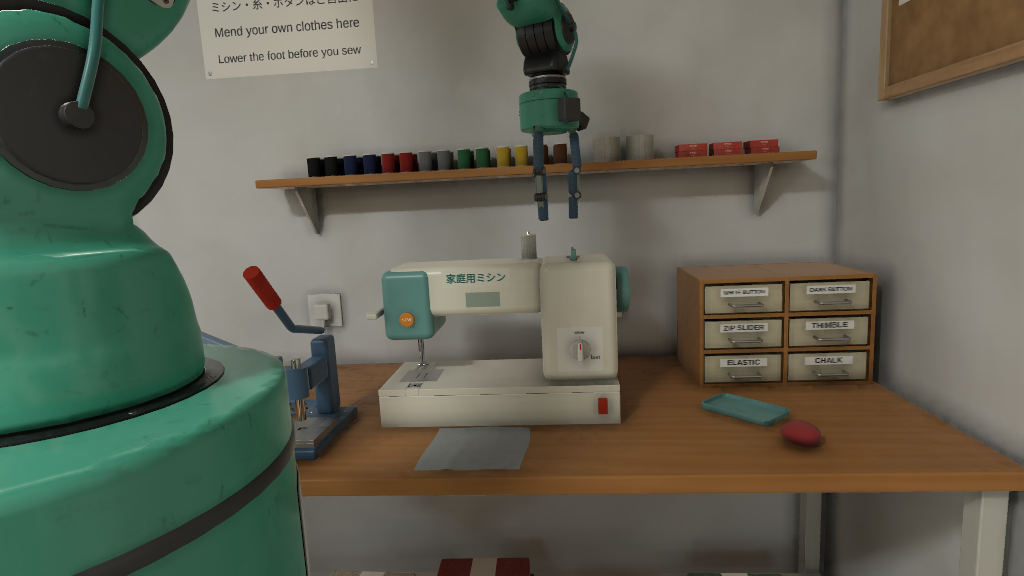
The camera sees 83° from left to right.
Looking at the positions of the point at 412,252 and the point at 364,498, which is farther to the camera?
the point at 364,498

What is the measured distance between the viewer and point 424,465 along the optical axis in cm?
87.2

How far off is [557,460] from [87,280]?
2.204 feet

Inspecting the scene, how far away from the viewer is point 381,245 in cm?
141.9

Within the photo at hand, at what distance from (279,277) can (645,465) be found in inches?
40.39

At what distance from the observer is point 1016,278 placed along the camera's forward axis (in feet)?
2.66

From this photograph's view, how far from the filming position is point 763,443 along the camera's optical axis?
0.89 m

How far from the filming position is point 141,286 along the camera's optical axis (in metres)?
0.36

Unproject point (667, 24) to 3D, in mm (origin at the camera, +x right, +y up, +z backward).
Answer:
(347, 587, -1294)

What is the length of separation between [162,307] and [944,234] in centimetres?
111.1

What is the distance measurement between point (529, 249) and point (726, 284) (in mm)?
534

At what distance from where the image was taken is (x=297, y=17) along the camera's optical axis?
1351 mm

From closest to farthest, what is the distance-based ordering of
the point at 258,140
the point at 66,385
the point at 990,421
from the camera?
the point at 66,385, the point at 990,421, the point at 258,140

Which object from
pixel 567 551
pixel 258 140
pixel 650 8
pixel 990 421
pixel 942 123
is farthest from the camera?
pixel 567 551

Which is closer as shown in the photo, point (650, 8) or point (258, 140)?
point (650, 8)

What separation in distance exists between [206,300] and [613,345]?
1.07 metres

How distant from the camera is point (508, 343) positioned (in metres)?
1.43

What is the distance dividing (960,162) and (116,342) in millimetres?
1124

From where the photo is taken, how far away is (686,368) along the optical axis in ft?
4.18

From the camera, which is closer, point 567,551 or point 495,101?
point 495,101

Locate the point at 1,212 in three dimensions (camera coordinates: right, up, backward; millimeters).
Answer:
(-281, 42, -319)

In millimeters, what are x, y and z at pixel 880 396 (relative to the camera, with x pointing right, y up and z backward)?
(676, -199, -1066)

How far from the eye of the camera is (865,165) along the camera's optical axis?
119.4cm
